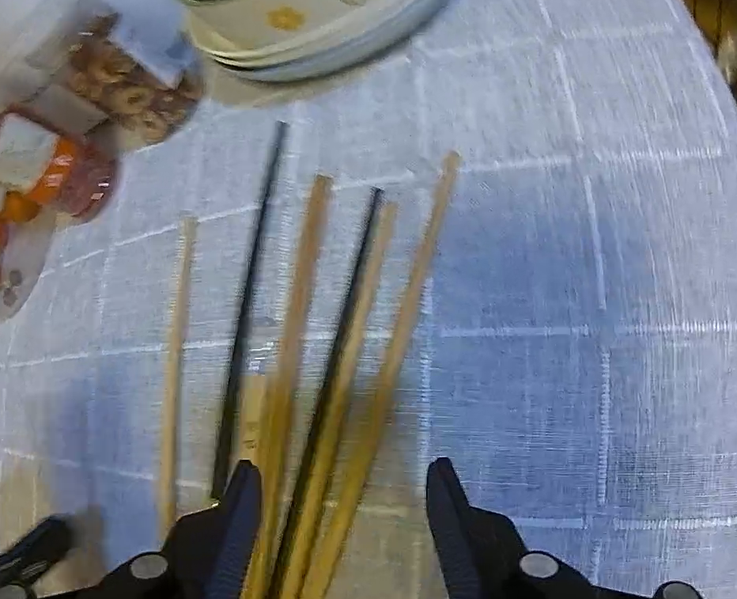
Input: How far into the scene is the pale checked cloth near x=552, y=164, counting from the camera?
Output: About 191 mm.
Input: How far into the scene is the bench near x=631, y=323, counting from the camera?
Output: About 163 mm.
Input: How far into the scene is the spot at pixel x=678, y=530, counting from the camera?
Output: About 135 mm.
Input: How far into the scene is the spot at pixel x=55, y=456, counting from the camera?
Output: About 270 mm.
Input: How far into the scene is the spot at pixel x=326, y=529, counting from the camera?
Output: About 186 mm.
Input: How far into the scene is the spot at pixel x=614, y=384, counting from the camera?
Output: About 161 mm.
